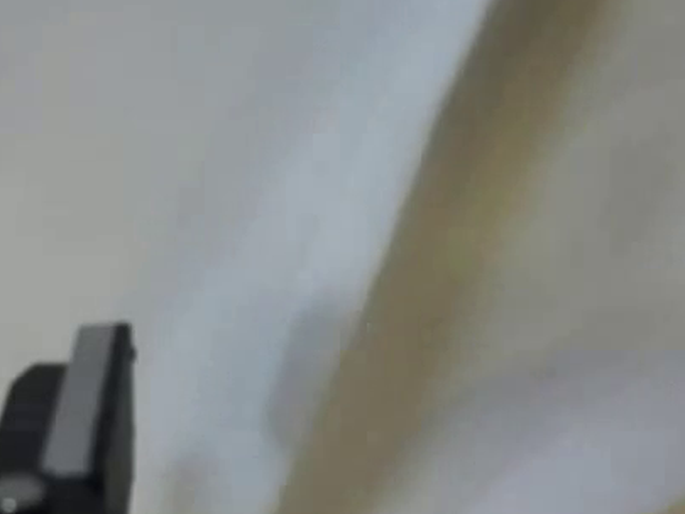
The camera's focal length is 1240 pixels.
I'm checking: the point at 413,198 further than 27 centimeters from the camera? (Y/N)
N.
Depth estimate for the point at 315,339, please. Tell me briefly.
19.6 centimeters from the camera.
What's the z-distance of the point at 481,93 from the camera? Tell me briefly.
Somewhere near 18.2 centimeters.
